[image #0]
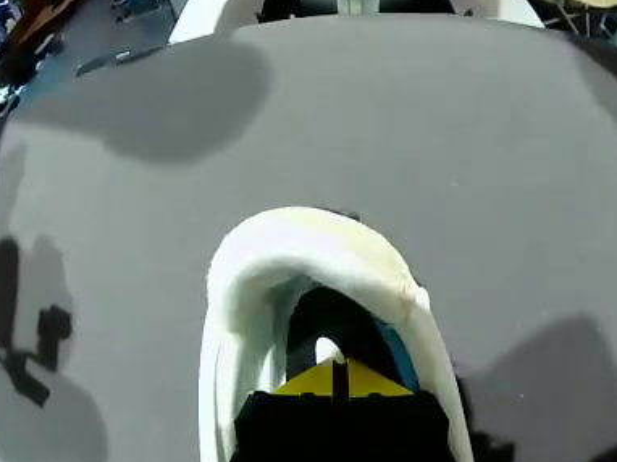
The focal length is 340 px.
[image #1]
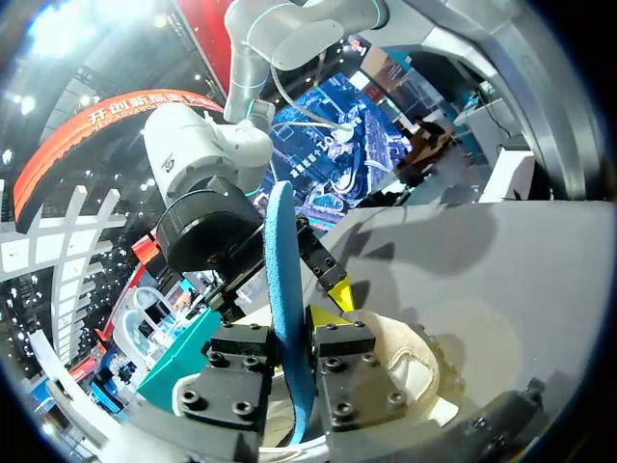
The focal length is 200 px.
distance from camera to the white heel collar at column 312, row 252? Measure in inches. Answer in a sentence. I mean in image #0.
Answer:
That's 2.7in.
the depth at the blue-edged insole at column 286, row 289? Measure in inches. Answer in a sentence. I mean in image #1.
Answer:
The blue-edged insole at column 286, row 289 sits about 3.4in away.
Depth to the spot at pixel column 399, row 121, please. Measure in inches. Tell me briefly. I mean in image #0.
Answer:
Depth: 8.3in.
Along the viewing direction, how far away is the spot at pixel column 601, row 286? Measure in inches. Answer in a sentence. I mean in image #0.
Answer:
It's 6.0in away.
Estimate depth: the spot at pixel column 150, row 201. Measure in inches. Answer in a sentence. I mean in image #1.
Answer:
Its depth is about 210.2in.
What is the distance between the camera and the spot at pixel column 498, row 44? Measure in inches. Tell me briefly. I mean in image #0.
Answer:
8.9in from the camera.
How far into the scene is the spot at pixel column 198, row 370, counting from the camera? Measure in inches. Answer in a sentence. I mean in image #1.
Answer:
The camera is 13.0in from the spot at pixel column 198, row 370.
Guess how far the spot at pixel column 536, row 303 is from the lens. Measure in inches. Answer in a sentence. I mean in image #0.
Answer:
It's about 6.3in away.
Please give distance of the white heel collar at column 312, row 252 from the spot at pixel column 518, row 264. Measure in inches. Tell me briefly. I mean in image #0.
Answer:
6.2in
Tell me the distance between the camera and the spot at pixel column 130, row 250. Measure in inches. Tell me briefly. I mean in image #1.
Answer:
Close to 213.0in.
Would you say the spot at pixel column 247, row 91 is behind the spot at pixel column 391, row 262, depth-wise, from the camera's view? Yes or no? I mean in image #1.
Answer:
yes
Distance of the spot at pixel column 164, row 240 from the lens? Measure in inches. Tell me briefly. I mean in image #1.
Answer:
Looks like 4.7in.
